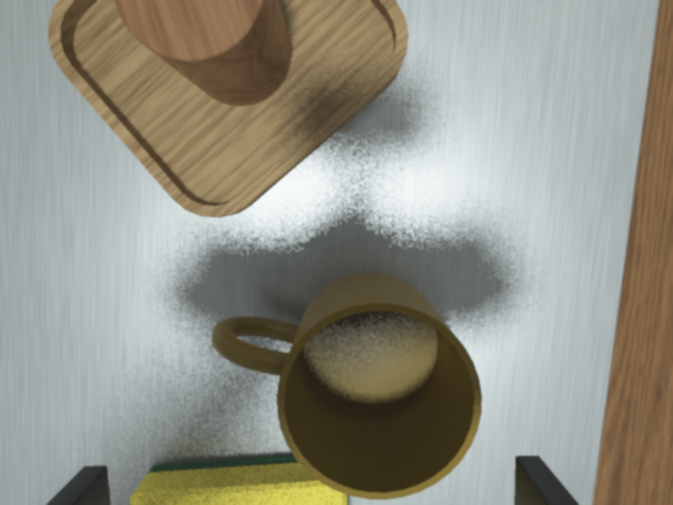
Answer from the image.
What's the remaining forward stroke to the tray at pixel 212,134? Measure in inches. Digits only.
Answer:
5.3
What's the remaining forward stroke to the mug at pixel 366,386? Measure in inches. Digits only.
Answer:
5.1
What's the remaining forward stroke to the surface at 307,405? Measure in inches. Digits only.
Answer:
3.8
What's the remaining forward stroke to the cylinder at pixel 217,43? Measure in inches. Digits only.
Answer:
2.3
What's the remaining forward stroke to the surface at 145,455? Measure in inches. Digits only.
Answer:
5.3
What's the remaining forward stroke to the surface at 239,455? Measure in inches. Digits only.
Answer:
5.2
